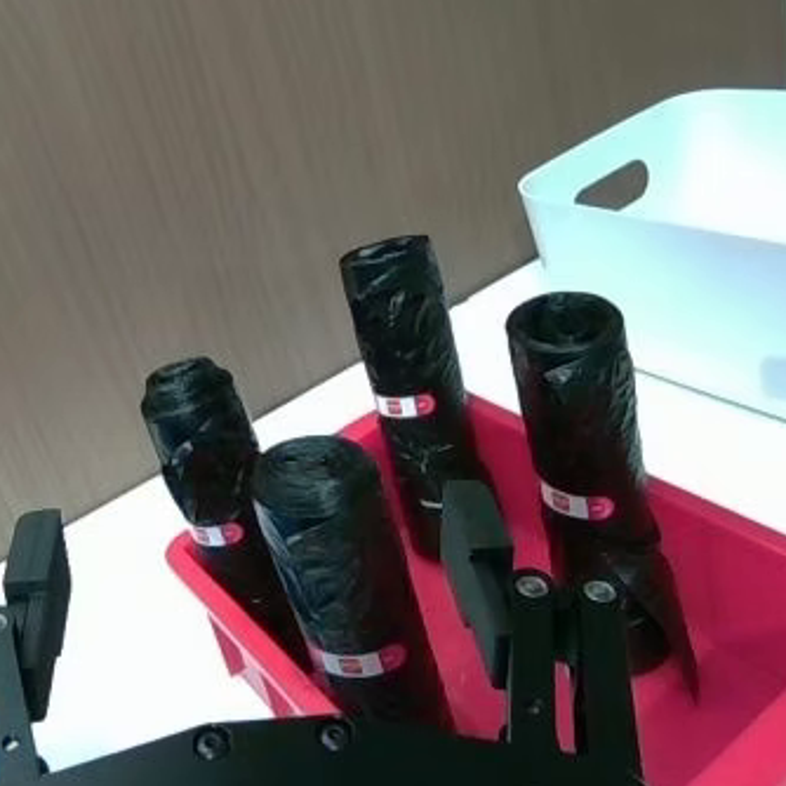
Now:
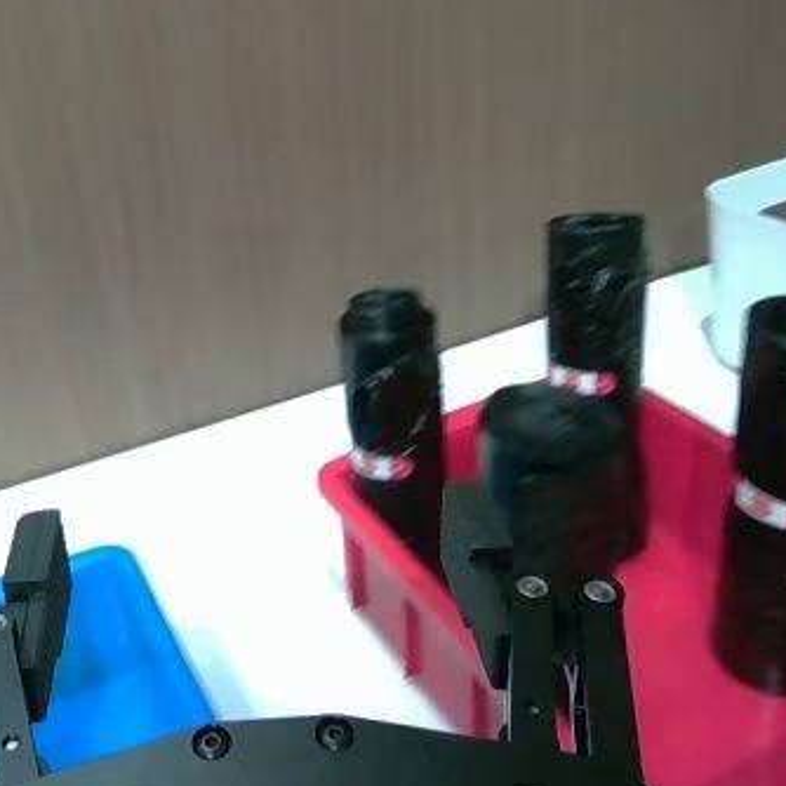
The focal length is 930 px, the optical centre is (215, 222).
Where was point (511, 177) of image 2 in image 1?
[344, 207]
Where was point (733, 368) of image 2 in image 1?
hidden
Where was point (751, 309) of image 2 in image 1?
[511, 315]
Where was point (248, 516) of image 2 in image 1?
[132, 599]
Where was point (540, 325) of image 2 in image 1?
hidden
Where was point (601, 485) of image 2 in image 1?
[370, 527]
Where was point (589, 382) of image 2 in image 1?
[409, 406]
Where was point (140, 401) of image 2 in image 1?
[17, 503]
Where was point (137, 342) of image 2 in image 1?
[0, 446]
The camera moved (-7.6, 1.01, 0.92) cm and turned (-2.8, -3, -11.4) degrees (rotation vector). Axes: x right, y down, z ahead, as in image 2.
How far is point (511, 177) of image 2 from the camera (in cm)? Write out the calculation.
Match in image 1: (344, 207)
Lens distortion: small
Corrected for the turn = (344, 207) rotated by (2.8, 3, 11.4) degrees = (399, 192)
Parallax in x = 399 − 511 = -112 px
Pixels from centre = 399 − 215 = 184 px
Depth = (focal length × move right − pixels from centre × move ahead) / parallax = (930 × (-7.6) − 184 × 0.92) / (-112) = (-7068 − 169.28) / (-112) = -7237.28 / (-112) = 64.6 cm
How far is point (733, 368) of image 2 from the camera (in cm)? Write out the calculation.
Match in image 1: hidden, so can't triangulate
Depth by eye ≈ 58.8 cm
